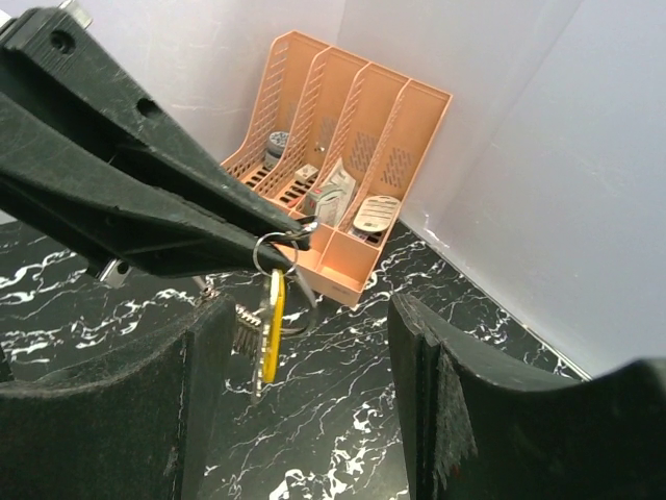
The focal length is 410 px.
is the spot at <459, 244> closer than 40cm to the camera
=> No
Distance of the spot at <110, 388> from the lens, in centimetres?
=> 6.5
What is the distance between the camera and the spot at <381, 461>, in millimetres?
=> 519
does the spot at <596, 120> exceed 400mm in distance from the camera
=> Yes
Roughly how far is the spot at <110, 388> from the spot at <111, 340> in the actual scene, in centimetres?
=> 55.5
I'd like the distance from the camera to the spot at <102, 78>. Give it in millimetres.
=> 146
